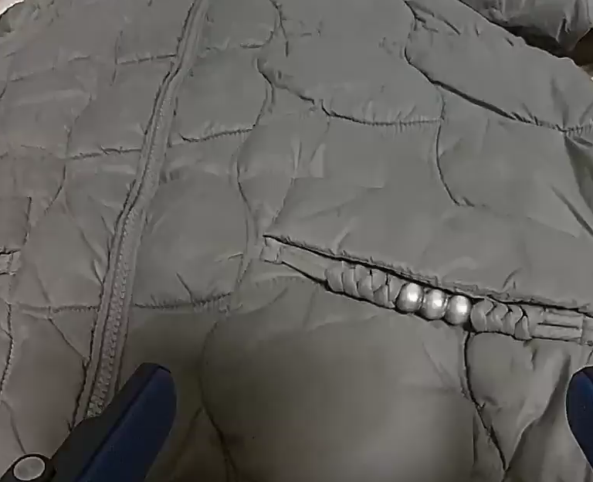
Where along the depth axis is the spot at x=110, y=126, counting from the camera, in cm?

approximately 26.1 centimeters

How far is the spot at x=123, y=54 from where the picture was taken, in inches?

approximately 12.2 inches

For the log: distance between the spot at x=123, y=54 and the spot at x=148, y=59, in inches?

approximately 1.1 inches

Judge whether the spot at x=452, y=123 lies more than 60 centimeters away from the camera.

no

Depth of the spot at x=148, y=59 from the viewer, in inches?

approximately 11.9 inches

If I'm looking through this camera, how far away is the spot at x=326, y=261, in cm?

approximately 18.7 centimeters

